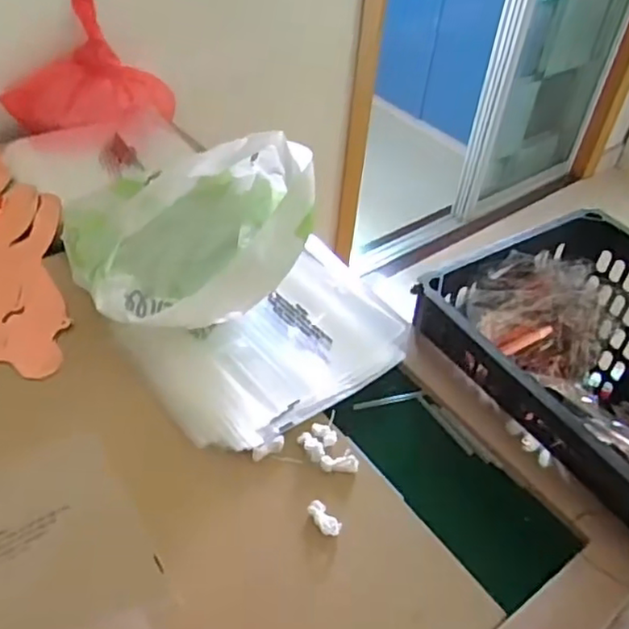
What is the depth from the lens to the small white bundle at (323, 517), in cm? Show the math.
Edge pixels: (309, 504), (338, 535)
Actual span across the line of sight ≈ 3.5 cm
Apparent span = √((338 − 309)² + (535 − 504)²) = 42 px
Focal length ≈ 640 px
Distance from the camera = focal length × actual span / apparent span = 640 × 3.5 / 42 = 53.3 cm
